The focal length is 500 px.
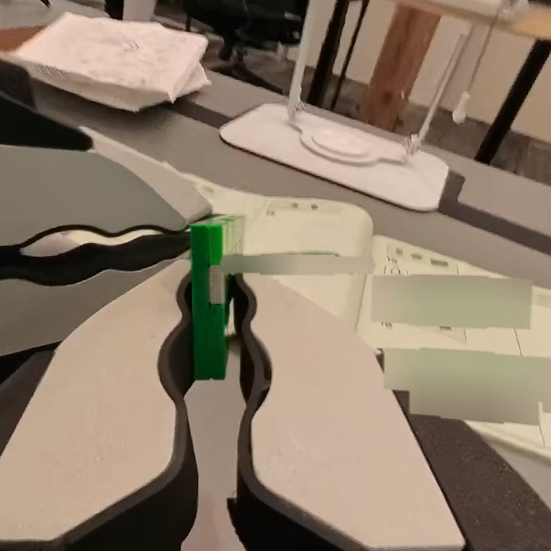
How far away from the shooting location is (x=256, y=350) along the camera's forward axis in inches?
3.78

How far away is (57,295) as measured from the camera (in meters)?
0.14

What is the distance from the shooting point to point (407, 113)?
11.394 ft

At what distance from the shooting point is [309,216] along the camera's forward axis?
0.38 metres

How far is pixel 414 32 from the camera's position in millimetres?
2365
